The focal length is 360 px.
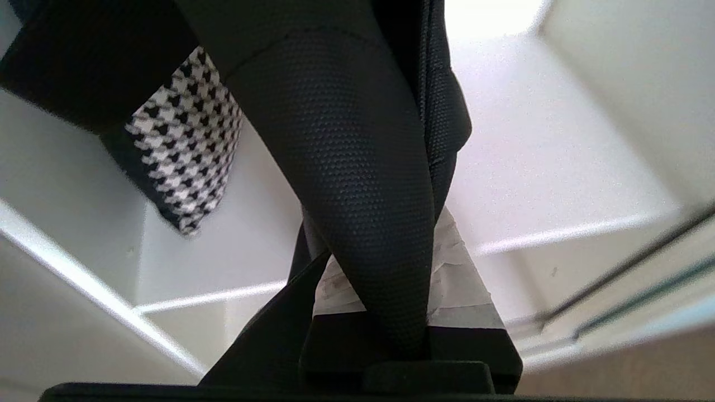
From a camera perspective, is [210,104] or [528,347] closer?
[210,104]

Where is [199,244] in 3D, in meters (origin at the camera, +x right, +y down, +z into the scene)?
(-0.189, 0.048, 0.429)

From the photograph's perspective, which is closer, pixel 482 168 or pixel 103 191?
pixel 103 191

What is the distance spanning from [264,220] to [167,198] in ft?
0.375

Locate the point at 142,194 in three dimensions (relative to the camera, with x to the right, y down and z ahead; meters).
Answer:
(-0.246, -0.012, 0.408)

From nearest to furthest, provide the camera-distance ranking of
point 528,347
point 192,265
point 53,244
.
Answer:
1. point 53,244
2. point 192,265
3. point 528,347

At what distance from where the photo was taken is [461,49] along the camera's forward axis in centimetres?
78.0

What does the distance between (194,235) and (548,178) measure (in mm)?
517

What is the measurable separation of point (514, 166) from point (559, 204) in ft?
0.292

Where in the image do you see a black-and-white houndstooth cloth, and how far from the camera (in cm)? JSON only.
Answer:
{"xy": [184, 151], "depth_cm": 39.4}

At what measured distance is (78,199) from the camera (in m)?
0.297

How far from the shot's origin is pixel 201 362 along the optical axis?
53.9 cm

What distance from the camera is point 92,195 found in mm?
317

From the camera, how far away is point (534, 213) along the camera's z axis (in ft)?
1.697

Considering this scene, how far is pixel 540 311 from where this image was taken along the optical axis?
0.902 meters

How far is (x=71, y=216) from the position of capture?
0.285 meters

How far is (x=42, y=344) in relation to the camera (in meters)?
0.256

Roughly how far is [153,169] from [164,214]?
6.8 cm
